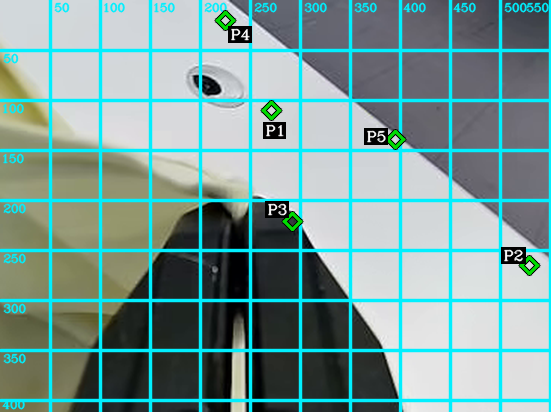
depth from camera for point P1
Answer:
417 millimetres
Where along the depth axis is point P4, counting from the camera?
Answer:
492 millimetres
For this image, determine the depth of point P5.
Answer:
472 millimetres
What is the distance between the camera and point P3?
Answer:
81 millimetres
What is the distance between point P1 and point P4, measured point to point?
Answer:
148 millimetres
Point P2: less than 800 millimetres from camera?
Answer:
yes
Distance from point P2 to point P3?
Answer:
405 millimetres
